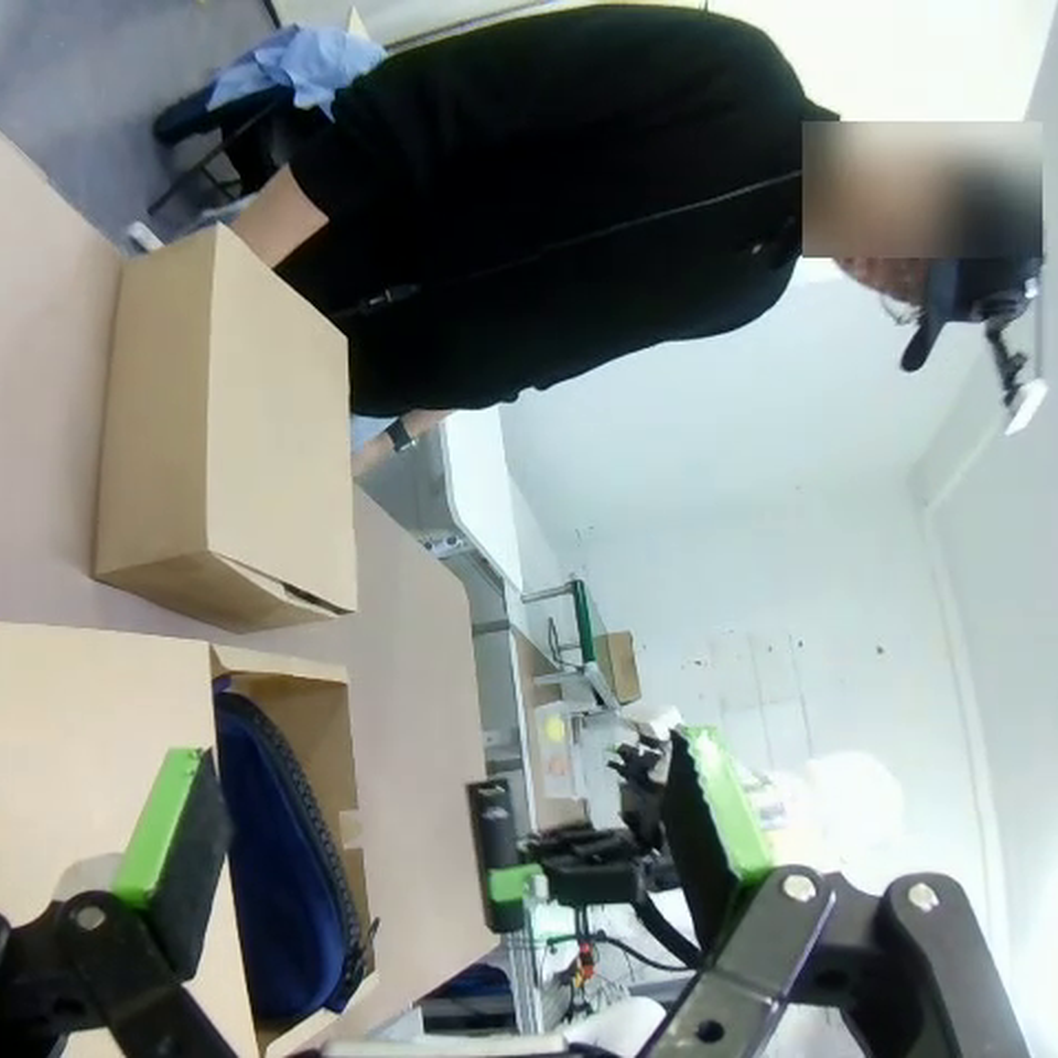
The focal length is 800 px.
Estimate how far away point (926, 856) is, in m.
2.809
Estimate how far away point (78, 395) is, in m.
0.466
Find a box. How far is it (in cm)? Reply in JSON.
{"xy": [225, 523], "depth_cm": 45.0}
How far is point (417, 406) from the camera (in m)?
0.909
